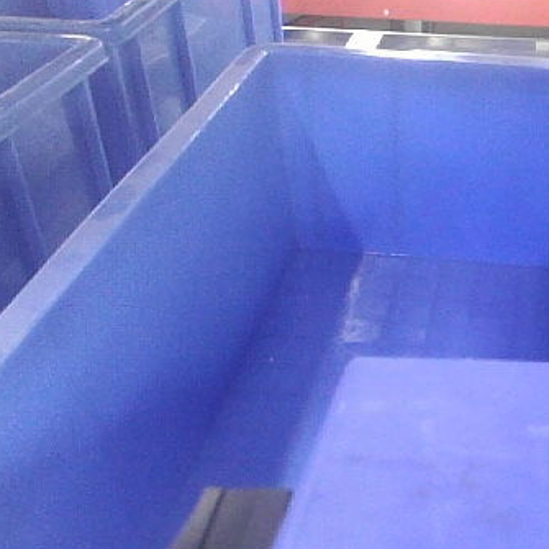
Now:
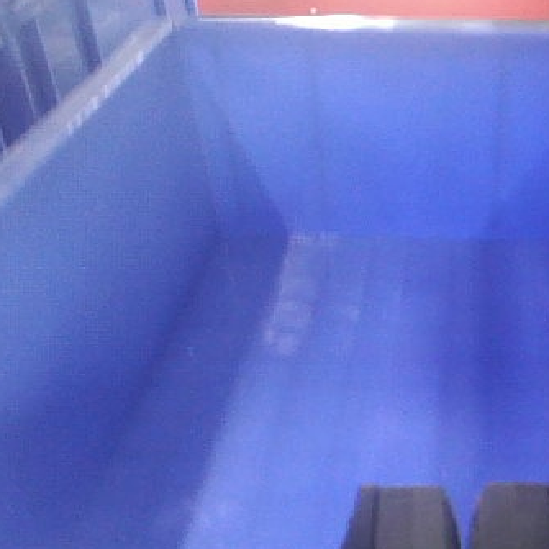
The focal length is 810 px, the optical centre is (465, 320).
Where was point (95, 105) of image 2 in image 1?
[197, 132]
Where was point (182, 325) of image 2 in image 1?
[260, 336]
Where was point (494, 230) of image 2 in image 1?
out of view
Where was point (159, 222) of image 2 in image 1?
[245, 239]
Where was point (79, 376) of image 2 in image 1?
[170, 385]
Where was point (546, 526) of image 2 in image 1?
on the gripper
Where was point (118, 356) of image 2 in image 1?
[204, 366]
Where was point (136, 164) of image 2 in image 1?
[229, 186]
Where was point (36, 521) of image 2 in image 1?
[128, 520]
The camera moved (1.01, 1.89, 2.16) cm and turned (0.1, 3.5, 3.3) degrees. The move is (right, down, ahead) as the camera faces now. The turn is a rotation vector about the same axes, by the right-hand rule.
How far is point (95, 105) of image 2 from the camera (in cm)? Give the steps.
In image 1: (197, 132)
Lens distortion: small
Corrected for the turn = (197, 132) rotated by (-0.1, -3.5, -3.3) degrees = (130, 147)
Shift in y = 147 - 105 = 42 px
Pixels from centre = 147 - 320 = -173 px
Depth = (focal length * move down - pixels from centre * move ahead) / shift = (810 * 1.89 - (-173) * 2.16) / 42 = (1530.9 - (-373.68)) / 42 = 1904.58 / 42 = 45.3 cm
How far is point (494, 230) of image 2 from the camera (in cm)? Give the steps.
In image 1: out of view, so can't triangulate
Depth: about 65.8 cm
